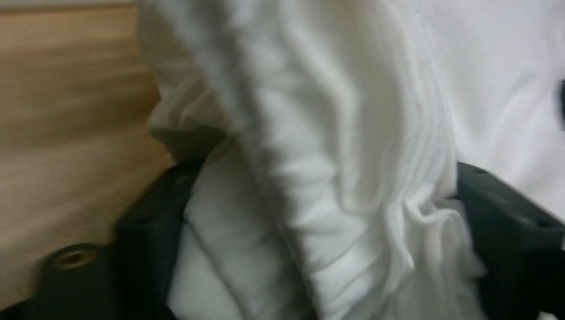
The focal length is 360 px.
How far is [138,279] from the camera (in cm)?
6.7

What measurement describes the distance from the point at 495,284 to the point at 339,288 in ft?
0.098

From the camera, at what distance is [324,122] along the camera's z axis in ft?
0.227

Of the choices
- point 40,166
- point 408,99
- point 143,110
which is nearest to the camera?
point 408,99

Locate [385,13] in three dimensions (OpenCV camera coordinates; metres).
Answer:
(0.018, -0.026, 0.065)

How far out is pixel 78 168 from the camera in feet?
0.313

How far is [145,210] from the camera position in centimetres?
7.1

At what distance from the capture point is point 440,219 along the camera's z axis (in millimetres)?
72

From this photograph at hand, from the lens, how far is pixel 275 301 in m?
0.072

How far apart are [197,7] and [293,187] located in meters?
0.039

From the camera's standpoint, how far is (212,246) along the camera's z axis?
0.074 meters

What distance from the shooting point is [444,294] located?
0.069 metres

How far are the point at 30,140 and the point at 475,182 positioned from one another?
11.0 centimetres

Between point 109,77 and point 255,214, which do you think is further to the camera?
point 109,77

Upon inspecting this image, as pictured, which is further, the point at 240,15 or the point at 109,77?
the point at 109,77

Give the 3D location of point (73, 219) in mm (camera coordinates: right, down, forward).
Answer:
(-53, 15, 89)

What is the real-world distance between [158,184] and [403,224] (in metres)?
0.054

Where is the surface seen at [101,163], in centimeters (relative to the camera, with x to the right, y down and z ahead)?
(-5.0, 0.1, 9.9)

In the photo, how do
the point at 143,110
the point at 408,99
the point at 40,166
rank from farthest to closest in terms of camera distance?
the point at 143,110 > the point at 40,166 > the point at 408,99

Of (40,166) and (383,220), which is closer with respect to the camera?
(383,220)

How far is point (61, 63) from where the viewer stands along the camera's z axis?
10.6cm

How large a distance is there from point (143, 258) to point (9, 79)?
2.73 inches
